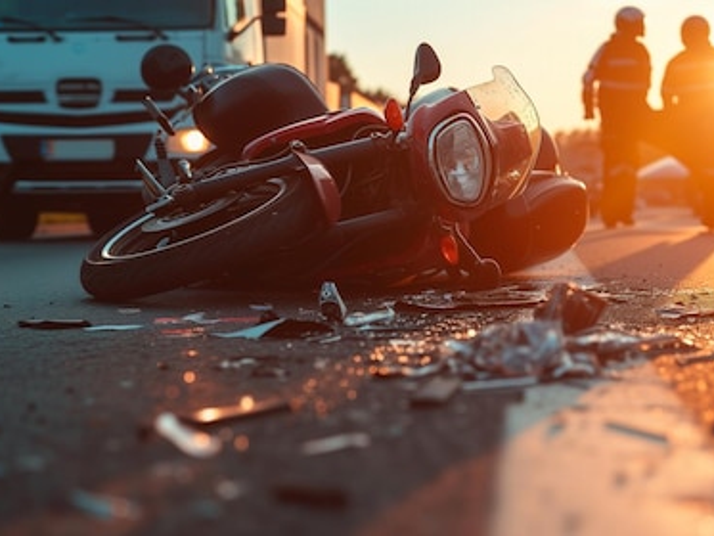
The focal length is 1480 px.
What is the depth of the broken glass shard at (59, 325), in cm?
550.8
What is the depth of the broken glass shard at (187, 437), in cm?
297.9
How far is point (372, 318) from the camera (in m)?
5.461
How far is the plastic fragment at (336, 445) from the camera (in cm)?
291.6
